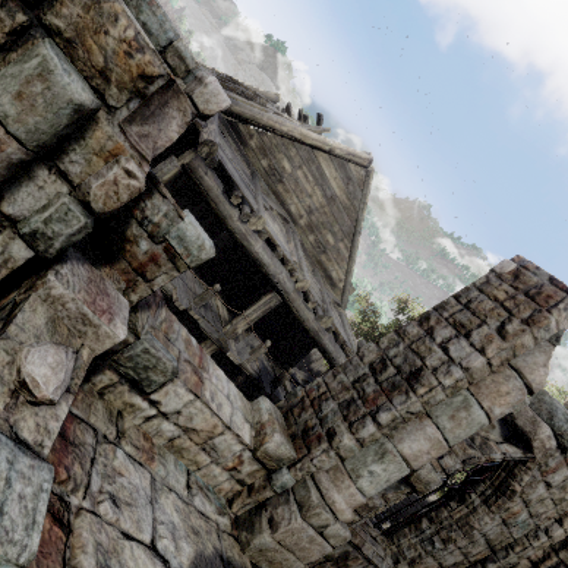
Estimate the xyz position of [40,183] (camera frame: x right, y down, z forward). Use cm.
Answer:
(-163, -67, 301)

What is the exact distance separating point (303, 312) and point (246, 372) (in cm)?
241

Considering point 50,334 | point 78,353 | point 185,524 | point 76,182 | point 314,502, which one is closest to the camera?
point 76,182

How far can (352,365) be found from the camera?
7.28 metres

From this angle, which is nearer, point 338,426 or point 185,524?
point 185,524

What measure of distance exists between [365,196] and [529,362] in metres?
9.18

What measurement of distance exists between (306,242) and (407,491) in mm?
8743

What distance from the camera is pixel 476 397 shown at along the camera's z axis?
634 cm

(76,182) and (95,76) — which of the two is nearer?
(95,76)

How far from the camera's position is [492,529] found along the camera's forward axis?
903 cm

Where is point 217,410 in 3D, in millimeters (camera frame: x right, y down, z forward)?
(-854, 1591, 5896)

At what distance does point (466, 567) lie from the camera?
9.52 meters

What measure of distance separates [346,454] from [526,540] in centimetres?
538

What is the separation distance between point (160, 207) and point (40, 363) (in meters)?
1.75

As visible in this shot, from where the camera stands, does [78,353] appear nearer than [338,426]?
Yes

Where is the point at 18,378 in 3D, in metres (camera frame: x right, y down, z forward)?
(-1.70, 0.60, 2.88)

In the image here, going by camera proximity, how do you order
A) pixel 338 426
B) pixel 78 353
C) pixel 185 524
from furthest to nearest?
pixel 338 426
pixel 185 524
pixel 78 353

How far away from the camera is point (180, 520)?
5.28 meters

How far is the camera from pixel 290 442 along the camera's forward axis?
264 inches

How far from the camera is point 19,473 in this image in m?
2.55

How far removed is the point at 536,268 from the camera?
6884 millimetres

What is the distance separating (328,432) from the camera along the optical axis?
260 inches

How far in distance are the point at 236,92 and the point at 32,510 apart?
42.7 feet
